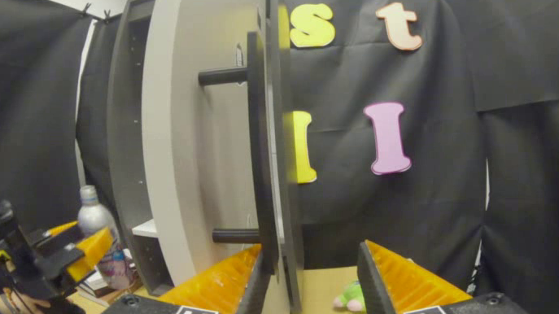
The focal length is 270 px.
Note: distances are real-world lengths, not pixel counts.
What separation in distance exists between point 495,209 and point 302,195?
83.2 centimetres

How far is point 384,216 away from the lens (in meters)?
0.97

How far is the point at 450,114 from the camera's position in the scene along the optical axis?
2.877 feet

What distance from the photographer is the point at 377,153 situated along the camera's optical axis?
3.111ft

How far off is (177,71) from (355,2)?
1.20 m

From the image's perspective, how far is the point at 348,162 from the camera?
3.227ft

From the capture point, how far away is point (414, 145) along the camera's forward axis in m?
0.93

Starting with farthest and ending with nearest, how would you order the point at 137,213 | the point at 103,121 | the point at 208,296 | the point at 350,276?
1. the point at 103,121
2. the point at 350,276
3. the point at 137,213
4. the point at 208,296

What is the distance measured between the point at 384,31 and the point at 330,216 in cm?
92.1

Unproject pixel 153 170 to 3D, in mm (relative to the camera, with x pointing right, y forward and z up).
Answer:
(-55, 104, -7)

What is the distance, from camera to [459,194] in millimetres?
884

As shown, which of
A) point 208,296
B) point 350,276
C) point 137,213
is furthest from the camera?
point 350,276

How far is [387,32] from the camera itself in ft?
3.04

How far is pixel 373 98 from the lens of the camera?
37.77 inches

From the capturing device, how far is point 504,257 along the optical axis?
71.6 cm

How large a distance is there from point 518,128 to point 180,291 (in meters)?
1.07

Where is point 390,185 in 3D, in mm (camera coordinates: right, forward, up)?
(435, 955, -130)

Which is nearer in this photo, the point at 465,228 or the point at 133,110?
the point at 133,110

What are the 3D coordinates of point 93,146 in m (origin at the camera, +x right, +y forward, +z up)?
(-0.897, 1.016, 0.045)

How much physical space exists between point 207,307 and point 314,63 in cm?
104.6

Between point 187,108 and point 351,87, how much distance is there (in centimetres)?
95.7

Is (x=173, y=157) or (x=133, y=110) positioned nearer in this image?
(x=173, y=157)

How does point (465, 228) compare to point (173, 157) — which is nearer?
point (173, 157)
